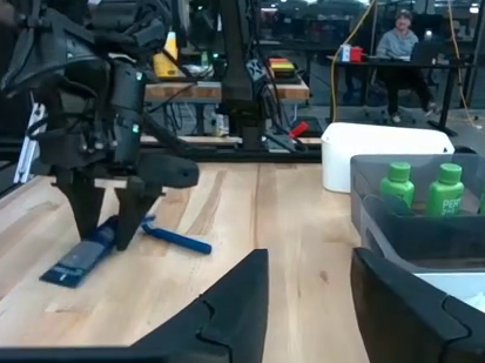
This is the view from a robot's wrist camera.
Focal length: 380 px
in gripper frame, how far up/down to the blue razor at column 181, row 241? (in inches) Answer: down: 5.5 inches
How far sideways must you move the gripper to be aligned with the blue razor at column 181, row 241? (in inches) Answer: left: 5.0 inches
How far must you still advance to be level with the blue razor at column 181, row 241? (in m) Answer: 0.305 meters
